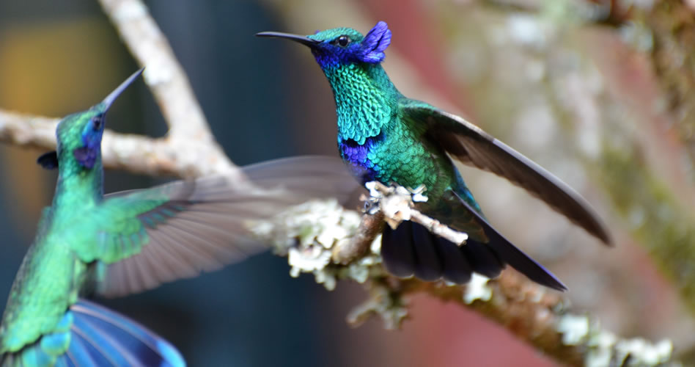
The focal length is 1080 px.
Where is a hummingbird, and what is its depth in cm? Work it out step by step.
Pixel: (429, 162)
Opposite edges: (285, 33), (555, 288)
Span in pixels = √((555 - 285)² + (288 - 33)²) = 371 px
Real span ≈ 13.0 cm
Depth = focal length · real span / span in pixels = 1080 · 13.0 / 371 = 37.8 cm
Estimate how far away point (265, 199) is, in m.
0.402
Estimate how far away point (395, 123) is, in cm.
37.9
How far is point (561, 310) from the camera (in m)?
0.469
